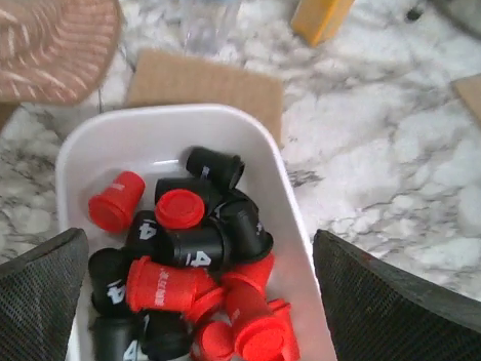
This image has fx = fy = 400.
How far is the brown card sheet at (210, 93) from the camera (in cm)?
39.5
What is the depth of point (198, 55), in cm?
42.3
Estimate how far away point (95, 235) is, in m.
0.32
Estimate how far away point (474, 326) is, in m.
0.06
